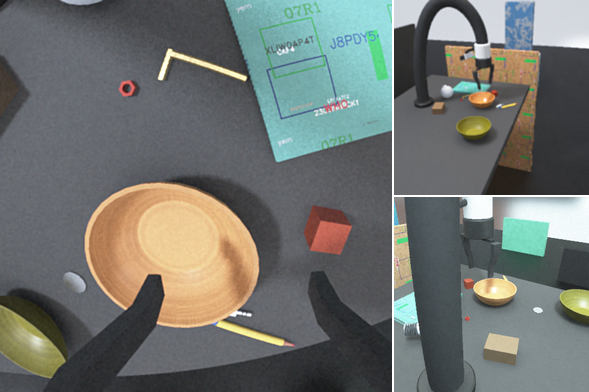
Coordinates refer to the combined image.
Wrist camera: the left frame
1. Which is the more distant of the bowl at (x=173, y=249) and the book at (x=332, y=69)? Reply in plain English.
Of the bowl at (x=173, y=249) and the book at (x=332, y=69), the one sitting further away is the bowl.
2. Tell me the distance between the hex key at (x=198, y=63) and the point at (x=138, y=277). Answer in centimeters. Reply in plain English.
The 3D distance between the hex key at (x=198, y=63) and the point at (x=138, y=277) comes to 16.1 centimeters.
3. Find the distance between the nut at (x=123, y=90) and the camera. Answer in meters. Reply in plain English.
Measured from the camera, the nut at (x=123, y=90) is 0.180 meters away.
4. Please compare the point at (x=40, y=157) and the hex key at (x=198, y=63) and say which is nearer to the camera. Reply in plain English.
For the point at (x=40, y=157) versus the hex key at (x=198, y=63), closer to the camera is the hex key at (x=198, y=63).
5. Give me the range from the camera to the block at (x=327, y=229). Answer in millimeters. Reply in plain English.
The z-distance from the camera to the block at (x=327, y=229) is 179 millimeters.
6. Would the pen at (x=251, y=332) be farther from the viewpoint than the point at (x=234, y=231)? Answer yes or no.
Yes
